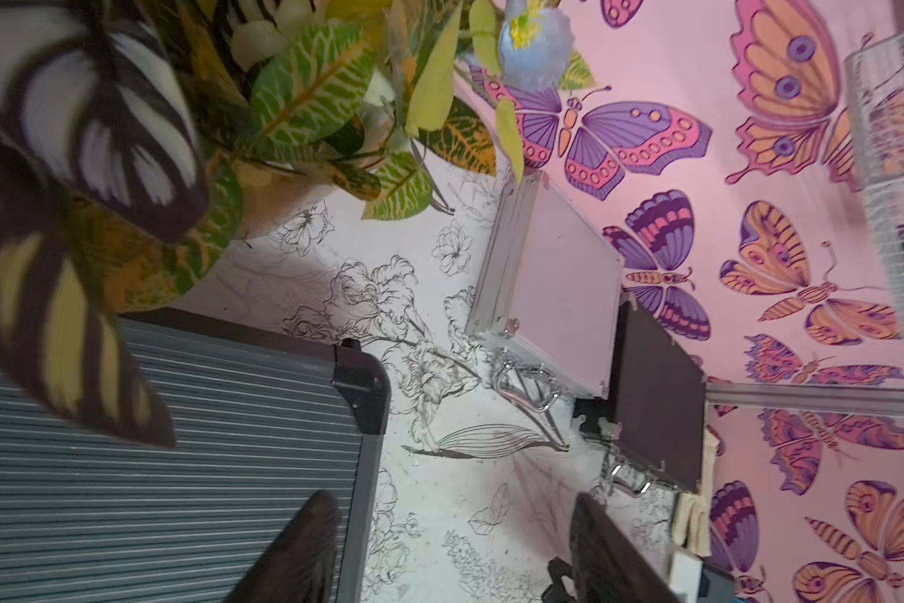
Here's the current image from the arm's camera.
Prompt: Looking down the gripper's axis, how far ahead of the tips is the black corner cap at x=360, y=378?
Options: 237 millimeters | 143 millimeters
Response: 143 millimeters

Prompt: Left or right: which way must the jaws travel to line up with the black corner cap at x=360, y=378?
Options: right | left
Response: left

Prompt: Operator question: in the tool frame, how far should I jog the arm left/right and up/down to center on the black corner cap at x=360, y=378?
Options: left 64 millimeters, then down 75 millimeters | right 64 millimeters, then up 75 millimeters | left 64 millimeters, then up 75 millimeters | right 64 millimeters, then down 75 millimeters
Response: left 64 millimeters, then down 75 millimeters

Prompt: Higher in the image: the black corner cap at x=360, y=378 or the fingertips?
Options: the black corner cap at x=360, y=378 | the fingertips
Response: the black corner cap at x=360, y=378

